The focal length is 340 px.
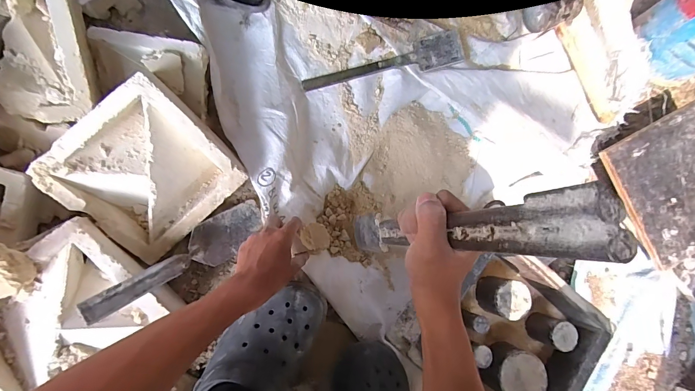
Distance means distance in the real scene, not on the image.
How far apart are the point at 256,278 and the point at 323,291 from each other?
0.15 metres

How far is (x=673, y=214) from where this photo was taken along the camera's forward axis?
1.982 ft

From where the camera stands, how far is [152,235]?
1.625 ft

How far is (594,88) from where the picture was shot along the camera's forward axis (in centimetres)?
69.3

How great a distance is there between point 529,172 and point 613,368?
378 millimetres

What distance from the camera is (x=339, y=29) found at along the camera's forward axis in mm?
640

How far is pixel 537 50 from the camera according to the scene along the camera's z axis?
2.205 ft

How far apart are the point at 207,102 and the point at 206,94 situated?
0.051ft

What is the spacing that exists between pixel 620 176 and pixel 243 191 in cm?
66.3

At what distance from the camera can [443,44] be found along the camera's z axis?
64.0 cm

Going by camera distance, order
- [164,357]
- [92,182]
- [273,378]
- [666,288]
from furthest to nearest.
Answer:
1. [666,288]
2. [92,182]
3. [273,378]
4. [164,357]

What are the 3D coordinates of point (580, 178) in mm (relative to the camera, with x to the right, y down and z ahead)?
(432, -32, 623)

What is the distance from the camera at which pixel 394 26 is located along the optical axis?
2.136 ft

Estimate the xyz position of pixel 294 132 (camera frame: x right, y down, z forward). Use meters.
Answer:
(-0.090, -0.108, 0.578)

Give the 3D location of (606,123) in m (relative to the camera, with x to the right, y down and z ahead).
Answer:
(0.514, -0.143, 0.669)

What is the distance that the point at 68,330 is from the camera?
425 millimetres

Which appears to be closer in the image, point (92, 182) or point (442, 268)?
point (442, 268)

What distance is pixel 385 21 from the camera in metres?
0.65

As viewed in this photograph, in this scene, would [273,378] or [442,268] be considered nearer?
[442,268]

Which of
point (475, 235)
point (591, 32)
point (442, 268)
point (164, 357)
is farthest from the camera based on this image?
point (591, 32)

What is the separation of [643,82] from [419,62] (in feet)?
1.37

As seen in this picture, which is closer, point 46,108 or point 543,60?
point 46,108

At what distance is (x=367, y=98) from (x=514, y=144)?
0.980 feet
